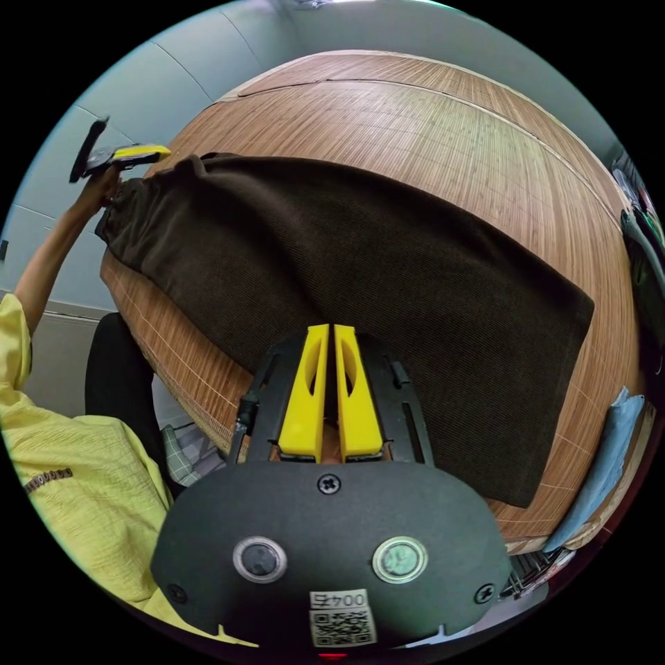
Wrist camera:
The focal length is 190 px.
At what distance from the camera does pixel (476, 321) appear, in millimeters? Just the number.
172
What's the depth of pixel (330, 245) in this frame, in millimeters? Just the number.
205
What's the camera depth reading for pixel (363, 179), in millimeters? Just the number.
196
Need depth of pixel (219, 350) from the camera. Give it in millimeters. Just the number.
236
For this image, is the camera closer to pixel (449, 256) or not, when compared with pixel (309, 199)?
Yes
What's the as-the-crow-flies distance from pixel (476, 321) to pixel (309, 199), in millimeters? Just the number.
247
